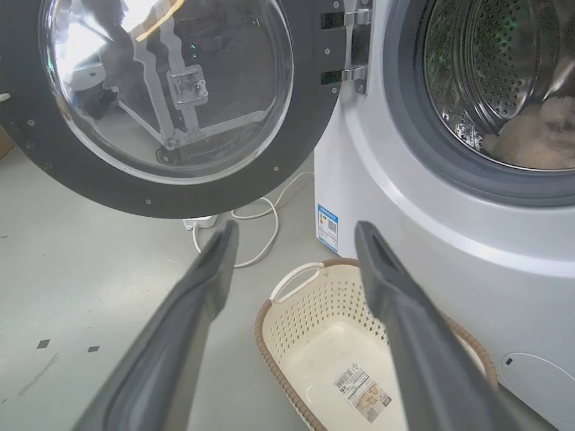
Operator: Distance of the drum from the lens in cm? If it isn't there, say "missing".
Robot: About 64.4 cm
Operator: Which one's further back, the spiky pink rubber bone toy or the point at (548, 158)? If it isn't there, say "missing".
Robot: missing
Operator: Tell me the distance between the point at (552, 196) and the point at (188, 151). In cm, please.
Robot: About 42.7 cm
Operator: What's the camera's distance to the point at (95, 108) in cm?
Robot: About 33.9 cm
